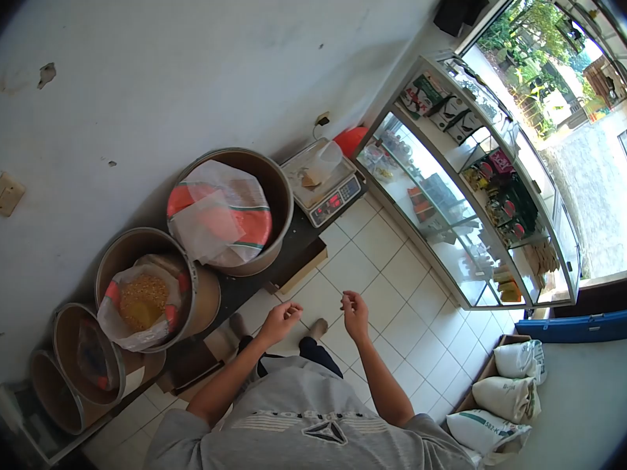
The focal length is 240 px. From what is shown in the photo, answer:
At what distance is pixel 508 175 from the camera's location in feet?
2.882

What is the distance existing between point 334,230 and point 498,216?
0.998 m

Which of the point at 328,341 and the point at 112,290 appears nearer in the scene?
the point at 112,290

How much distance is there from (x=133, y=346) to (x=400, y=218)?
1599 millimetres

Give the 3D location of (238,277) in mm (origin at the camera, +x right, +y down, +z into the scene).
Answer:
(-334, 189, 1031)

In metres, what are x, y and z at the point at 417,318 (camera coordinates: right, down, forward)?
(0.742, 0.597, 1.537)

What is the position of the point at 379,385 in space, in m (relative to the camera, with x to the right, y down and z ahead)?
(0.152, 0.346, 0.463)

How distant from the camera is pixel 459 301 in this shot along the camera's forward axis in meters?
1.570

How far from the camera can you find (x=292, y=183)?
3.524ft

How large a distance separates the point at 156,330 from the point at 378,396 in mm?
583

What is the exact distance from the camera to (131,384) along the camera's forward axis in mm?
524

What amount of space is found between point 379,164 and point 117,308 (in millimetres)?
1617

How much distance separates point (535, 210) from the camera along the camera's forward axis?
0.830 metres

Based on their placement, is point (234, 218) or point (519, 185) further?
point (519, 185)

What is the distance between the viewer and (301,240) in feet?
3.868

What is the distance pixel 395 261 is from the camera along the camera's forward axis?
1578 mm

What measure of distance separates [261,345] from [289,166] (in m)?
0.827

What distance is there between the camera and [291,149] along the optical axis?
110.3 centimetres

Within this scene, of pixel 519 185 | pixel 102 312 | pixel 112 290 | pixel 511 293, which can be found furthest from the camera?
pixel 511 293

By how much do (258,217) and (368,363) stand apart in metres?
0.476

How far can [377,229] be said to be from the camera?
169.0 cm

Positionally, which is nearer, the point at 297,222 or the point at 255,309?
the point at 297,222

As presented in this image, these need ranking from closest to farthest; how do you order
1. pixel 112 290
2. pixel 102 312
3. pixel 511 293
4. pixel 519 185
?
1. pixel 102 312
2. pixel 112 290
3. pixel 519 185
4. pixel 511 293
